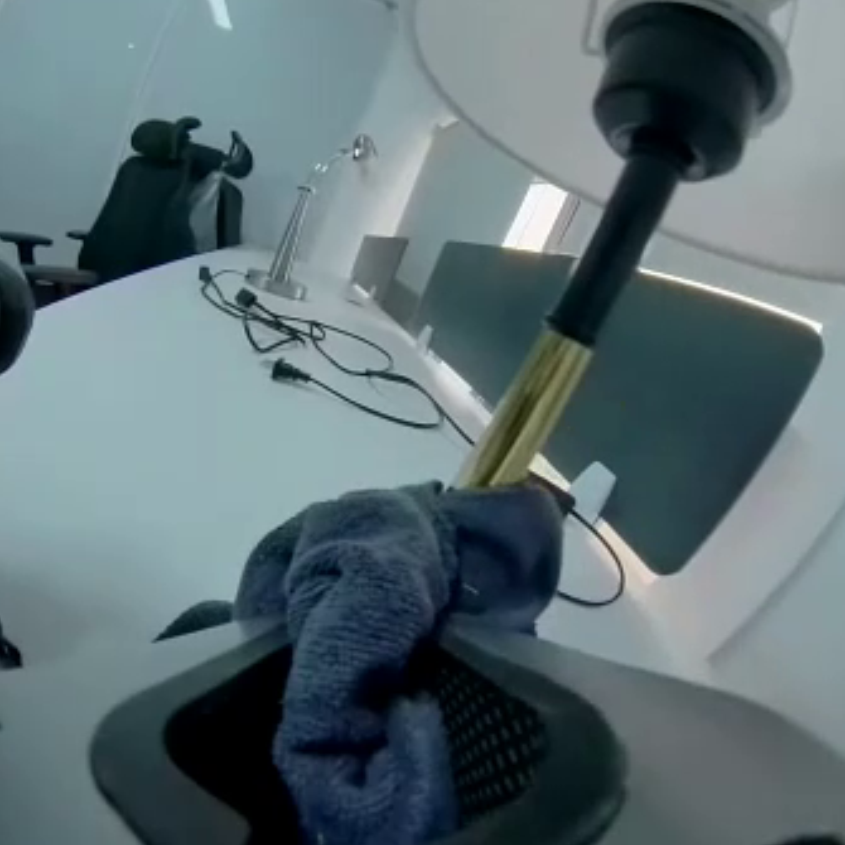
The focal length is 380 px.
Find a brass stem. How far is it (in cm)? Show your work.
Location: (525, 417)
Edge pixels: (499, 403), (552, 433)
Apparent span = sqrt((552 - 499)^2 + (433 - 403)^2) = 61 px
True span ≈ 1.8 cm
Depth = focal length * true span / apparent span = 380 * 1.8 / 61 = 11.2 cm
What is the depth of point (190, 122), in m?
1.016
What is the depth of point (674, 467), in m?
0.291
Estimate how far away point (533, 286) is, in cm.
53.2
